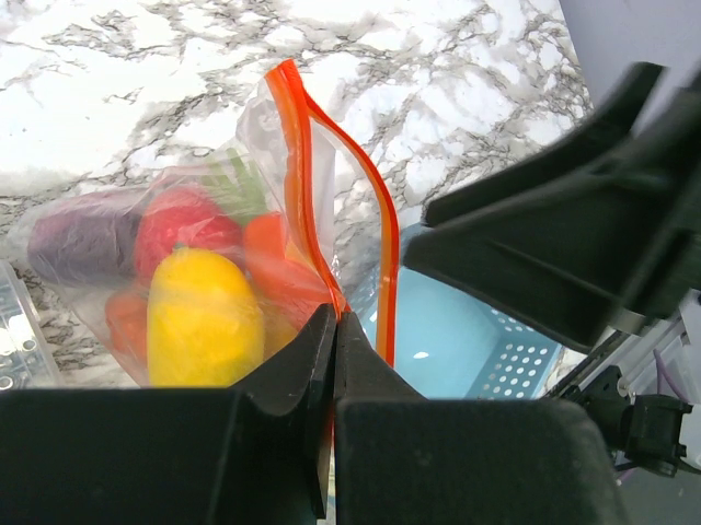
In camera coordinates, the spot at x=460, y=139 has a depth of 54.0 centimetres.
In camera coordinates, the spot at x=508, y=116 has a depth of 58.7 centimetres.
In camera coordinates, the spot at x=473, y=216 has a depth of 16.6 centimetres.
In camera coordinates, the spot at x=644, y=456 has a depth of 49.9 centimetres.
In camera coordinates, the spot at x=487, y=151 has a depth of 56.1 centimetres.
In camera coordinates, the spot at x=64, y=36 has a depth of 34.0 centimetres.
